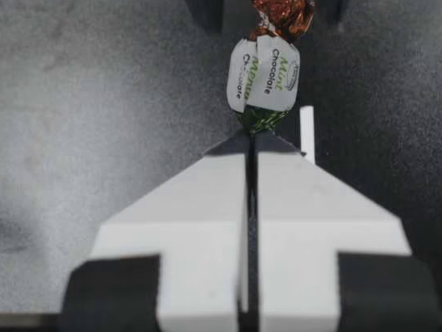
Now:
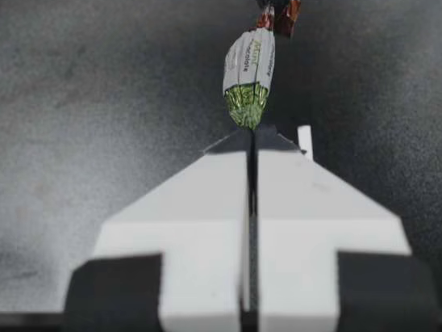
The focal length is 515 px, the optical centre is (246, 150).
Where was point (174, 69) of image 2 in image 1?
[171, 35]
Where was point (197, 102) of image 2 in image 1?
[194, 73]
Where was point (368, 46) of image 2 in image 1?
[379, 21]
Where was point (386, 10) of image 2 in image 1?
out of view
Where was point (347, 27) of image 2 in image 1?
out of view
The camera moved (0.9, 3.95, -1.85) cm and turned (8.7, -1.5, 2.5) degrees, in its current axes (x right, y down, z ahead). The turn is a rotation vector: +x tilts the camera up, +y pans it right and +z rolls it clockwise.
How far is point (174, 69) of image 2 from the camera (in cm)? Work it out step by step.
Match in image 1: (171, 35)
Lens distortion: small
With the camera's turn undone = (171, 35) rotated by (-8.7, 1.5, -2.5) degrees = (183, 118)
Disparity in y = 118 - 69 = 49 px
Pixels from centre = 118 - 150 = -32 px
Depth = (focal length * move down - pixels from centre * move ahead) / disparity = (515 * 3.95 - (-32) * (-1.85)) / 49 = (2034.25 - 59.2) / 49 = 1975.05 / 49 = 40.3 cm
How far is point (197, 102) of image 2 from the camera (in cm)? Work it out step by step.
Match in image 1: (194, 73)
Lens distortion: small
With the camera's turn undone = (194, 73) rotated by (-8.7, 1.5, -2.5) degrees = (207, 154)
Disparity in y = 154 - 102 = 52 px
Pixels from centre = 154 - 150 = 4 px
Depth = (focal length * move down - pixels from centre * move ahead) / disparity = (515 * 3.95 - 4 * (-1.85)) / 52 = (2034.25 - (-7.4)) / 52 = 2041.65 / 52 = 39.3 cm
